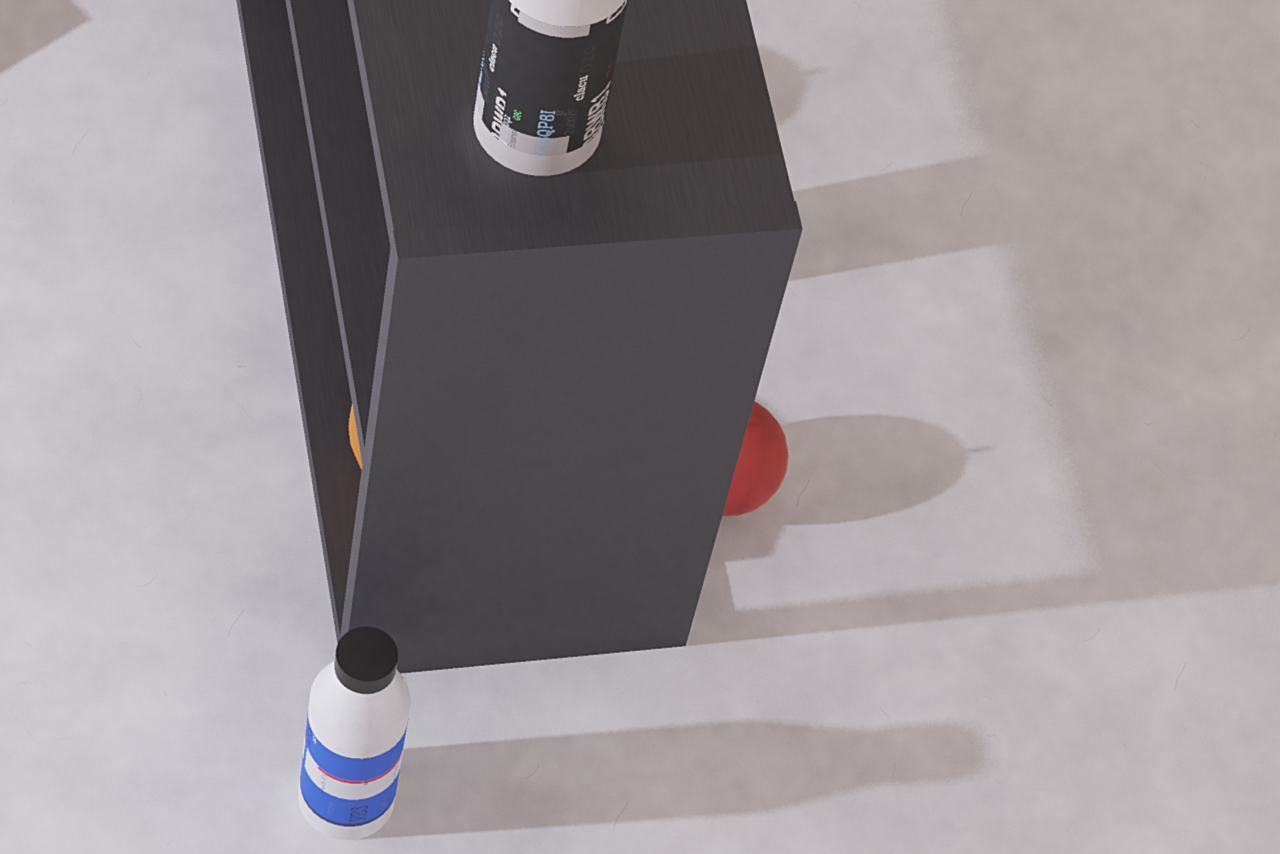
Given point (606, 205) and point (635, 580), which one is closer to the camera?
point (606, 205)

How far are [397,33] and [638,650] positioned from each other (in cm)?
42.6

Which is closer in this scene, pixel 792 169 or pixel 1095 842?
pixel 1095 842

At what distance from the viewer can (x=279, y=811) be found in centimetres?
201.3

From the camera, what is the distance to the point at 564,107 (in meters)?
1.730

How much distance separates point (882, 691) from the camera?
2.095 metres

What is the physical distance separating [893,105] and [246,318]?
0.407 metres

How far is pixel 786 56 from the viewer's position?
2.315 m

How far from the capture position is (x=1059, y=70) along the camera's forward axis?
2.336m

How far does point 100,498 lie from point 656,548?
1.018 feet

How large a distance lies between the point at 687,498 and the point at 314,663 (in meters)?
0.234

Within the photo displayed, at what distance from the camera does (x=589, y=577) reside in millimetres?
2012

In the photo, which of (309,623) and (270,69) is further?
(270,69)

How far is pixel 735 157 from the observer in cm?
179.1

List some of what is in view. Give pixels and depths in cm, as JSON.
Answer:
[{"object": "bottle", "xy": [354, 737], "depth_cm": 191.9}]

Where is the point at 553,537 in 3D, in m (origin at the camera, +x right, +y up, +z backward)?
(-0.043, -0.055, -1.971)

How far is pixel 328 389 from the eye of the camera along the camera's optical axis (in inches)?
84.01

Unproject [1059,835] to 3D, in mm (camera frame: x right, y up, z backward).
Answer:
(218, -212, -2063)
